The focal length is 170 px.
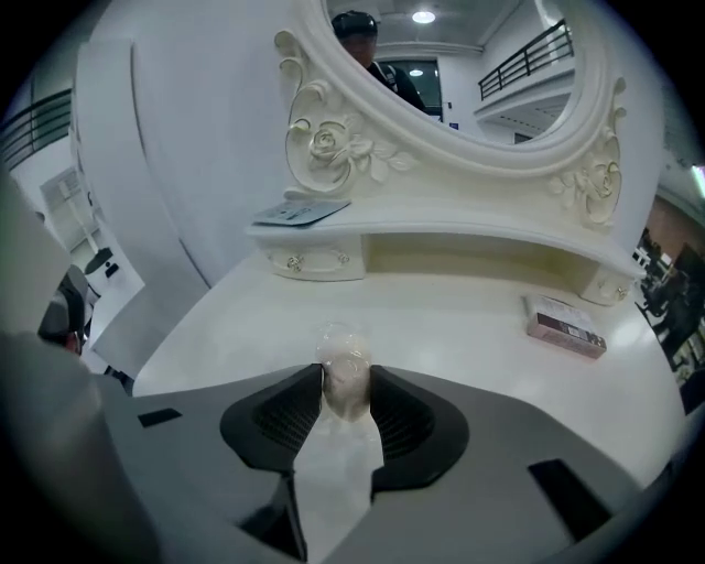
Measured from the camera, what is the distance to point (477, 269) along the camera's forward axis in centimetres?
22.8

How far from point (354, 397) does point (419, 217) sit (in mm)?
183

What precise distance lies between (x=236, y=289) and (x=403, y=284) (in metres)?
0.29

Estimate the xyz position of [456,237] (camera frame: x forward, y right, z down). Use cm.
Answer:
(25.9, 18.7, -7.9)

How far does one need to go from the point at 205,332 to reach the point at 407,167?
39.6 centimetres

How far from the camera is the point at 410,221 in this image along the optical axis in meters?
0.17

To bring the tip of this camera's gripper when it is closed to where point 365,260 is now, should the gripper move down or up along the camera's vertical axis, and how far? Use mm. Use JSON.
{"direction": "up", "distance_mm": 83}

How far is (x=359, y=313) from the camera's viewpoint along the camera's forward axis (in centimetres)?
19.6

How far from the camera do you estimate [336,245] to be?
0.21 metres

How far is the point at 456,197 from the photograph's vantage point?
0.22 metres

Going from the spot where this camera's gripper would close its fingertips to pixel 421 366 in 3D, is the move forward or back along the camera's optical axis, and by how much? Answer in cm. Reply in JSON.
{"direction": "forward", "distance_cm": 3.0}

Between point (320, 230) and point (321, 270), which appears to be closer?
point (320, 230)

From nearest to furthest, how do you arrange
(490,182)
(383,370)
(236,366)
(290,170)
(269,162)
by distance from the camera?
(383,370)
(236,366)
(490,182)
(290,170)
(269,162)

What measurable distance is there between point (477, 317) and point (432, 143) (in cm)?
23.9

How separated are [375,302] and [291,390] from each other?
0.15m

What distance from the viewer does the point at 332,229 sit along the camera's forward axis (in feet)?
0.59

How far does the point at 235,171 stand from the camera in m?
0.32

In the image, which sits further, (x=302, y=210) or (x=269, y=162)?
(x=269, y=162)

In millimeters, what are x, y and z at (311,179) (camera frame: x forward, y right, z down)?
(266, -71, -185)

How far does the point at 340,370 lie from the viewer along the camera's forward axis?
105mm

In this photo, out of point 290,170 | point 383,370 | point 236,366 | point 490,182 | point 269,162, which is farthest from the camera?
point 269,162

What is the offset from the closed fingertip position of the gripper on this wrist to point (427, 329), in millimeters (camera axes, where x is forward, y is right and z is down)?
(59, 90, -2)

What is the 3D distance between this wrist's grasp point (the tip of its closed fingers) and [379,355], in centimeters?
6.0

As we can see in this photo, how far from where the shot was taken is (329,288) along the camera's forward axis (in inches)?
9.38

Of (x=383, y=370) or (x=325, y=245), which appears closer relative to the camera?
(x=383, y=370)

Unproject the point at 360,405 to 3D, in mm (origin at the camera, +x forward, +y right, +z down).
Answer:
(101, 7, 88)

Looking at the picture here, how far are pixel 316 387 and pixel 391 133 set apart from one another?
31.0cm
